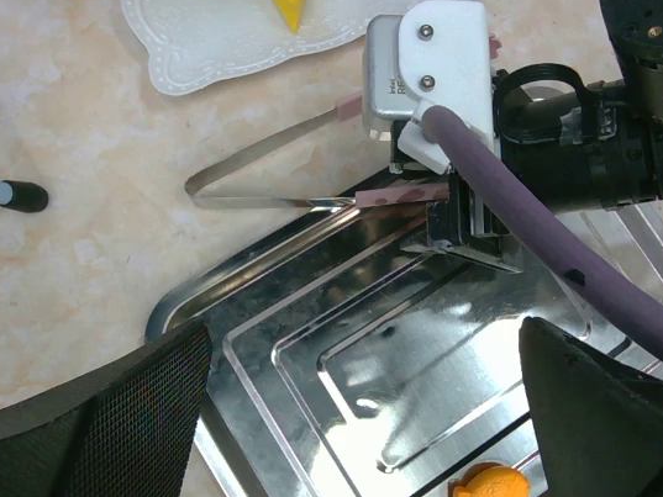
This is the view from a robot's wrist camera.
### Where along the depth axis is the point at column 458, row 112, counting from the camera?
I'd estimate 18.6 centimetres.

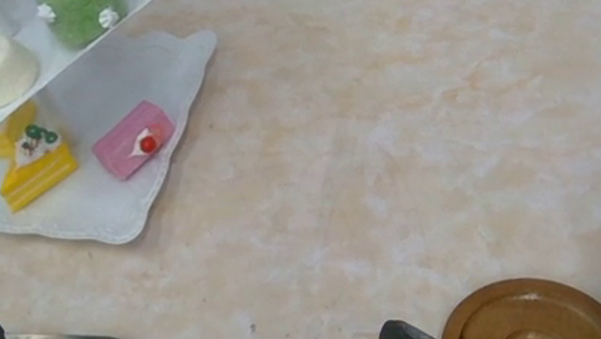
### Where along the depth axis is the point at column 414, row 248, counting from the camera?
I'd estimate 47.1 centimetres.

